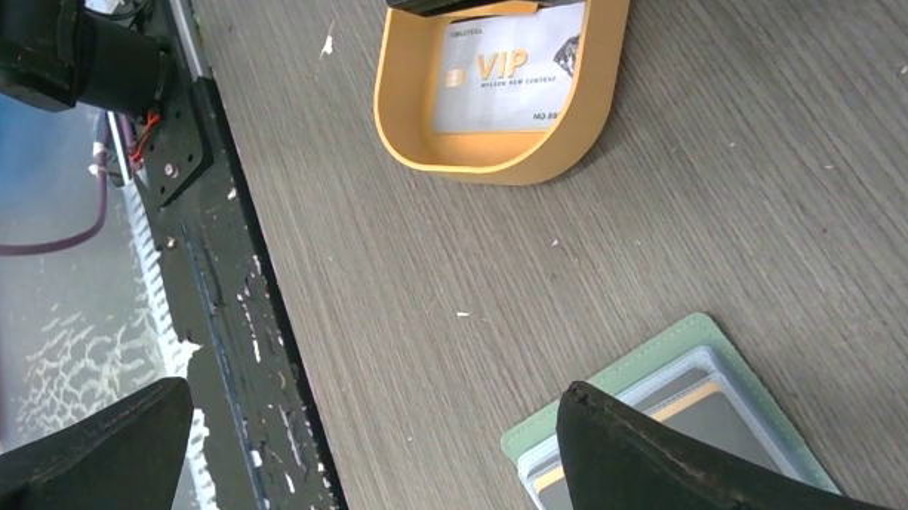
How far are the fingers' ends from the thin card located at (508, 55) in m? Roughly 0.209 m.
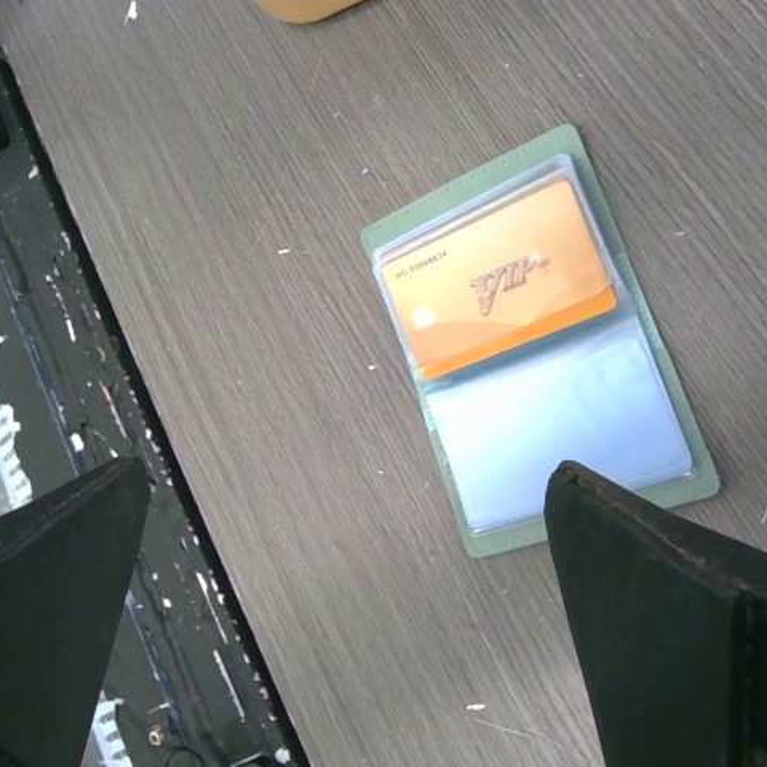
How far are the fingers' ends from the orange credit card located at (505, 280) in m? Roughly 0.158 m.
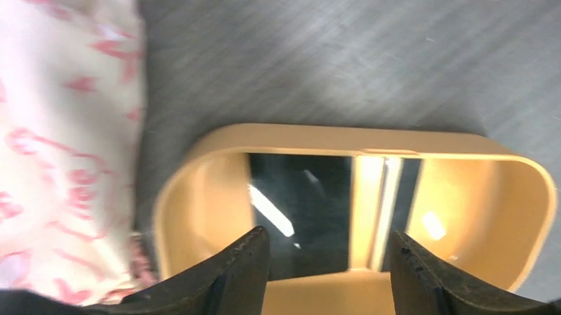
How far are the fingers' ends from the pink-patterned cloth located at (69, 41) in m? Roughly 0.106 m.
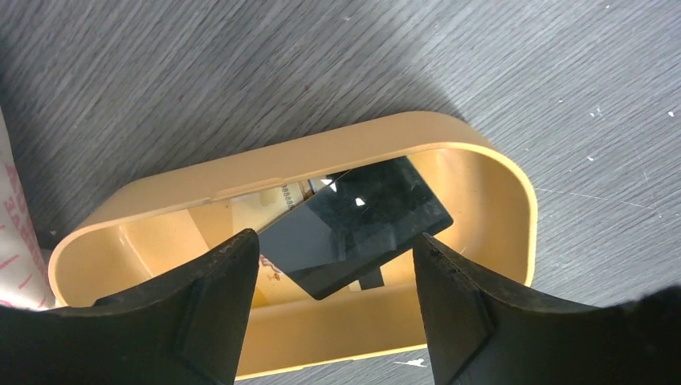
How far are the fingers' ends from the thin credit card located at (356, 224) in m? Roughly 0.019 m.
